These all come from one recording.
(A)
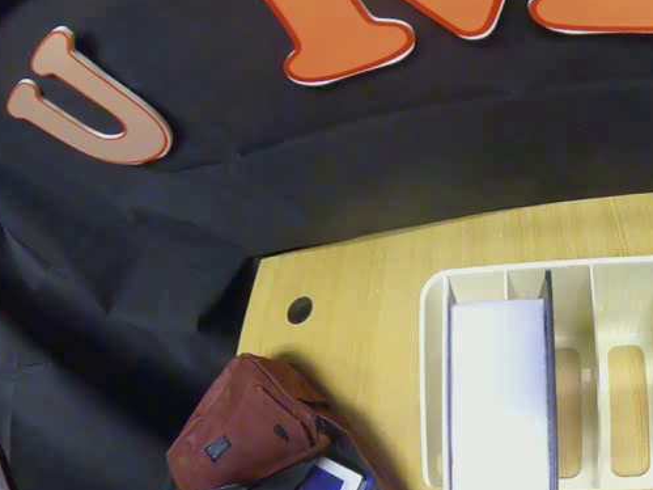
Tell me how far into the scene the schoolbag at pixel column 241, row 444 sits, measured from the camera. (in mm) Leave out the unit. 542
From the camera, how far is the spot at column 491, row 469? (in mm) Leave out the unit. 98
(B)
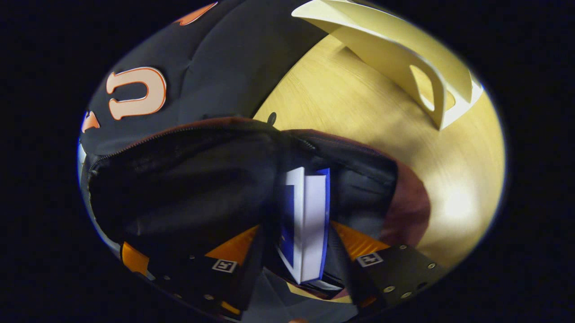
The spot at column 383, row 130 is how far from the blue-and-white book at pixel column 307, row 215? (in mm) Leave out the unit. 182
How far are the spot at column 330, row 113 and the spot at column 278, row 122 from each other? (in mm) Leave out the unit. 191
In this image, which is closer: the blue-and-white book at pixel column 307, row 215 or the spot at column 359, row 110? blue-and-white book at pixel column 307, row 215
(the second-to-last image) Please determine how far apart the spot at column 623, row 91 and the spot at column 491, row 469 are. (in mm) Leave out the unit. 410
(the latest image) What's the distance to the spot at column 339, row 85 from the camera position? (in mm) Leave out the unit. 247
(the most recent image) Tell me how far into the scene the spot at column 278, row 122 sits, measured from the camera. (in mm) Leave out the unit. 418
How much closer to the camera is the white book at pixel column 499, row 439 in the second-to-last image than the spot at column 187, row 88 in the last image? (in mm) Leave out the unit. 187
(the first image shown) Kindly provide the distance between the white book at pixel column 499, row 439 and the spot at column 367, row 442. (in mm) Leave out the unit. 494
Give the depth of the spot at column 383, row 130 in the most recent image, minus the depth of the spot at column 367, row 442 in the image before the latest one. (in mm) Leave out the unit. -349
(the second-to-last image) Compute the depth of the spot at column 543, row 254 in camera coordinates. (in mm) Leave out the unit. 550
